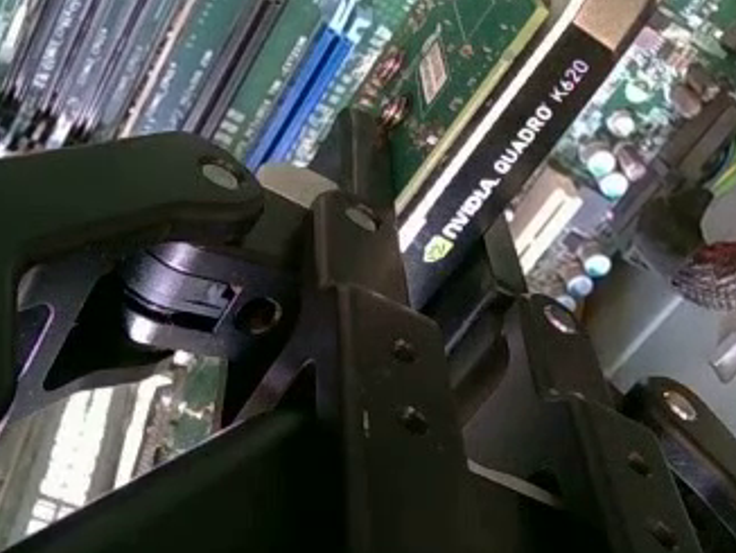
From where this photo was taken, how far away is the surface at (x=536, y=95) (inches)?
4.7 inches
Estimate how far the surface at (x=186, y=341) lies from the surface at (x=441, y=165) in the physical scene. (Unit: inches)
1.7 inches
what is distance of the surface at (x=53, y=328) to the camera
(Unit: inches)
3.7 inches
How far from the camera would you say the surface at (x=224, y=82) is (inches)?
9.6 inches
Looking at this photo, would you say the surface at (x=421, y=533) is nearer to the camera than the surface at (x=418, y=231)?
Yes
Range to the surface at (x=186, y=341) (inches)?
4.3 inches
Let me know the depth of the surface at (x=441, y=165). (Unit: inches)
4.9 inches
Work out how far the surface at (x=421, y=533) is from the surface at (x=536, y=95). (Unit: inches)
2.7 inches
